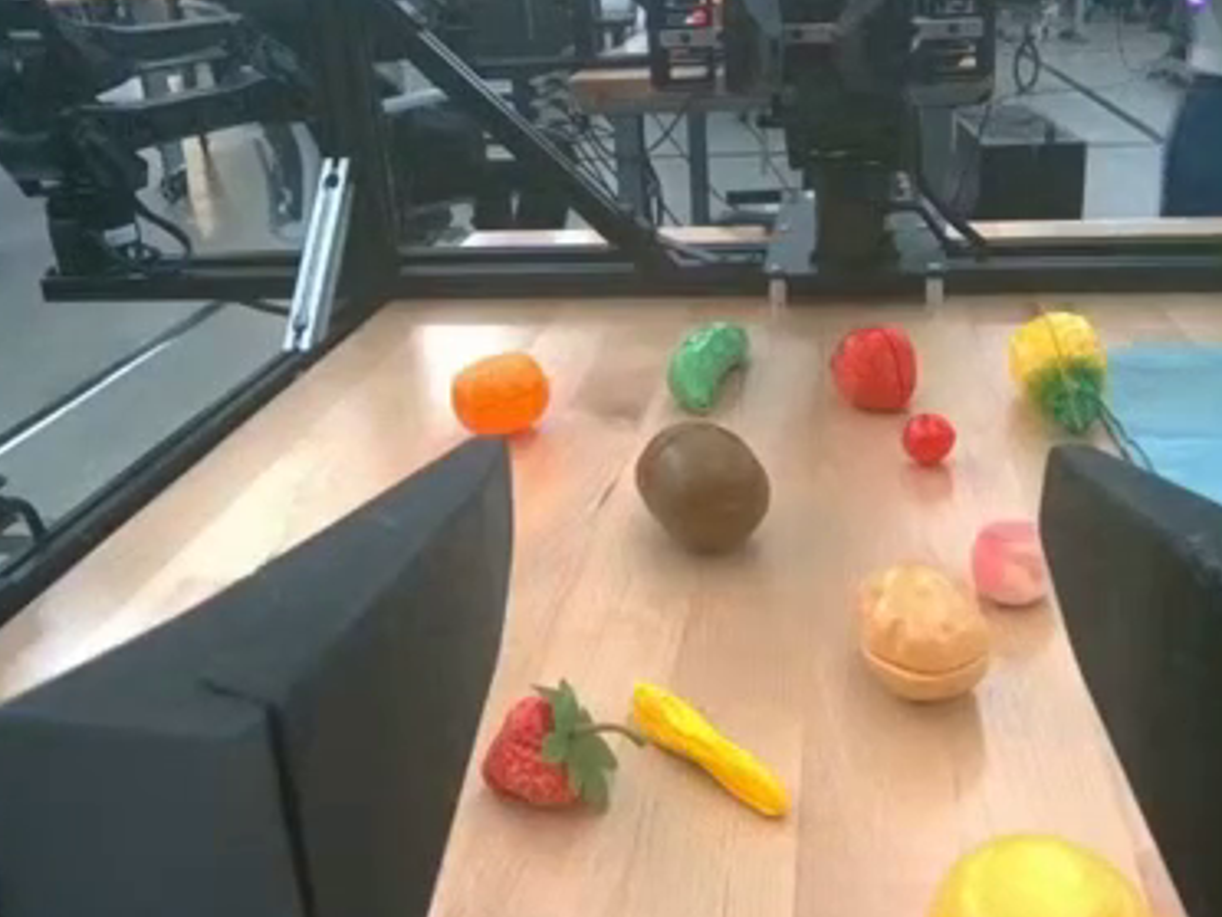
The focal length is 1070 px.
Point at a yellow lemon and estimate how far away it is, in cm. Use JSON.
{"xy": [1026, 885], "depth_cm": 24.1}
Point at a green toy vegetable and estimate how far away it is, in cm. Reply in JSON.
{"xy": [711, 353], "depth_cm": 60.9}
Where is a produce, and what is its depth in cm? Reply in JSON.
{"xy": [681, 734], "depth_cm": 34.3}
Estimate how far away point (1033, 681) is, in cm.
36.9
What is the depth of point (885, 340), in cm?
57.3
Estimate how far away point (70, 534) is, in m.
0.481
